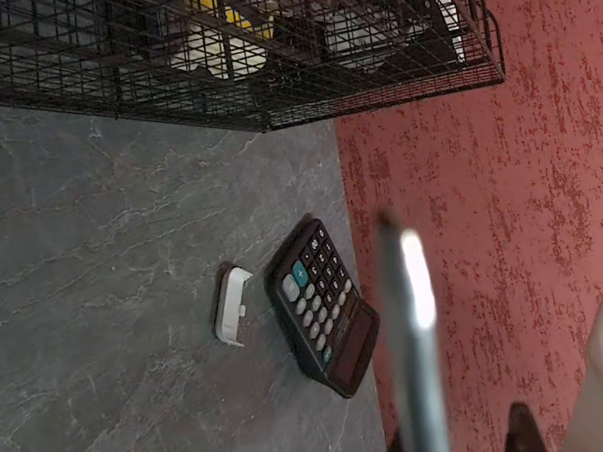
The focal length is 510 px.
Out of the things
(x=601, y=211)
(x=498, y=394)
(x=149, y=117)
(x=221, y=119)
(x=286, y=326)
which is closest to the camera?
(x=149, y=117)

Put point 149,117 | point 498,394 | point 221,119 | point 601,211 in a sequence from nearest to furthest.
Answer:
point 149,117 → point 221,119 → point 601,211 → point 498,394

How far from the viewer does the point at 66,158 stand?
14.23 inches

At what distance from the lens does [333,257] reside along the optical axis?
607 mm

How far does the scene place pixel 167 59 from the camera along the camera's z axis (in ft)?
1.294

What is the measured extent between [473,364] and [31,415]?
0.540 metres

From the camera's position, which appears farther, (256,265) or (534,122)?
(534,122)

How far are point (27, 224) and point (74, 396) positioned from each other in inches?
3.66

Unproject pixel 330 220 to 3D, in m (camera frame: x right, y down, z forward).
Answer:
(0.040, -0.008, 0.657)

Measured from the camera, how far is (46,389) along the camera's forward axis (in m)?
0.340

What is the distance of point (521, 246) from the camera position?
664 millimetres

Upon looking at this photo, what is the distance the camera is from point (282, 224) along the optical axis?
1.841 ft

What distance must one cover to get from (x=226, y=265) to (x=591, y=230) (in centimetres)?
45.7

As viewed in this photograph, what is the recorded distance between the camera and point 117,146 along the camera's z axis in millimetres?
393

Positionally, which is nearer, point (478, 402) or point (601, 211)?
point (601, 211)

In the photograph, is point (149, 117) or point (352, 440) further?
point (352, 440)

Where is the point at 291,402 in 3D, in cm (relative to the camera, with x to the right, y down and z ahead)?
(-0.1, 15.2, 53.8)

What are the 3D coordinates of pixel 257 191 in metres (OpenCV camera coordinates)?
(-0.035, -0.033, 0.527)

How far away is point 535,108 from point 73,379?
1.823ft

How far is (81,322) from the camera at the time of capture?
1.183 ft

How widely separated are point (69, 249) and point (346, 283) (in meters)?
0.320

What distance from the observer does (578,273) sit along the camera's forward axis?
632 millimetres

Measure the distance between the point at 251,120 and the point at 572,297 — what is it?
0.461 meters
